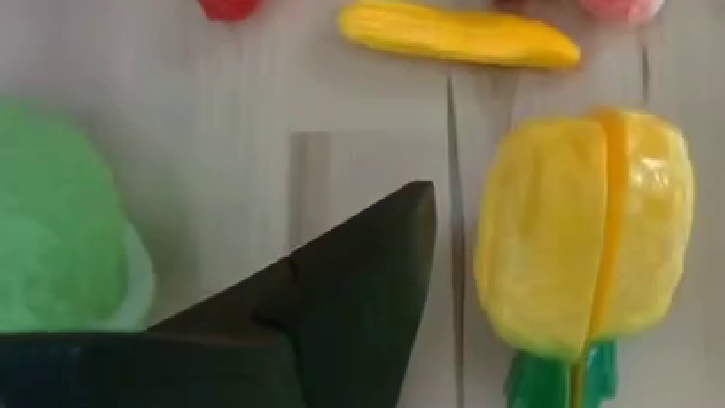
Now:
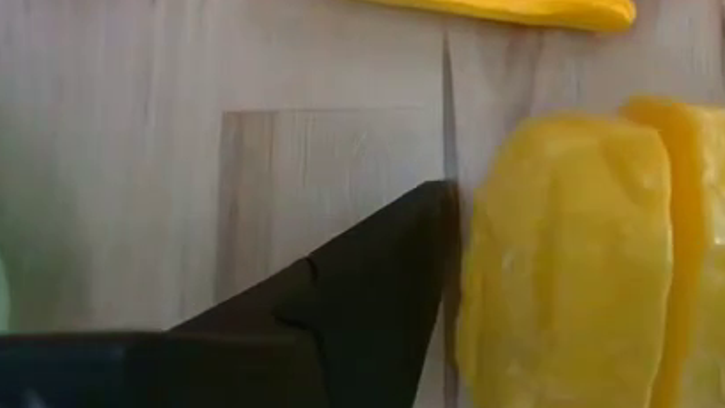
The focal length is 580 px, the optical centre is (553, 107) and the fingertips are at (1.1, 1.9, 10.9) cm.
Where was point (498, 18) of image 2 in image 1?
[484, 62]
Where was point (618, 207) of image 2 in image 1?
[576, 169]
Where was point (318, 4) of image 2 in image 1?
[357, 56]
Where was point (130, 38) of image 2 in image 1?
[223, 83]
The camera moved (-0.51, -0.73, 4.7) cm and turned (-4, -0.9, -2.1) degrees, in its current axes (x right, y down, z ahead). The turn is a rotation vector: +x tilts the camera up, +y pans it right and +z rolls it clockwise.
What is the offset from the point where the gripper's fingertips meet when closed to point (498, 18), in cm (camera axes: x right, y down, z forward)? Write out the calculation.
Same point in image 1: (484, 62)
Lens distortion: small
Corrected for the turn = (484, 62) rotated by (4, 0.9, 2.1) degrees = (495, 19)
Shift in x = 495 − 498 = -3 px, too small to triangulate
Depth ≈ 10.8 cm
Right of the camera = (x − centre x) × depth ÷ focal length = (498 − 553) × 10.8 ÷ 580 = -1.0 cm
Down from the camera = (y − centre y) × depth ÷ focal length = (18 − 107) × 10.8 ÷ 580 = -1.7 cm
From the fingertips = (right, down, depth) − fingertips = (-1.0, -1.7, 10.8) − (1.1, 1.9, 10.9) = (-2.1, -3.6, -0.1) cm
If I closed now, would that point be between the fingertips? no
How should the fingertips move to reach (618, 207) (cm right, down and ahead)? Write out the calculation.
Same point in image 1: (576, 169)
Lens distortion: small
Corrected for the turn = (576, 169) rotated by (4, 0.9, 2.1) degrees = (583, 129)
Shift in y = 129 − 207 = -78 px
Pixels from centre = 129 − 107 = 22 px
Depth = (focal length × move down − pixels from centre × move ahead) ÷ shift = (580 × (-0.73) − 22 × 4.7) ÷ (-78) = (-423.4 − 103.4) ÷ (-78) = -526.8 ÷ (-78) = 6.8 cm
Right of the camera = (x − centre x) × depth ÷ focal length = (618 − 553) × 6.8 ÷ 580 = 0.8 cm
Down from the camera = (y − centre y) × depth ÷ focal length = (207 − 107) × 6.8 ÷ 580 = 1.2 cm
From the fingertips = (right, down, depth) − fingertips = (0.8, 1.2, 6.8) − (1.1, 1.9, 10.9) = (-0.3, -0.7, -4.1) cm
If I closed now, would that point be between the fingertips? no
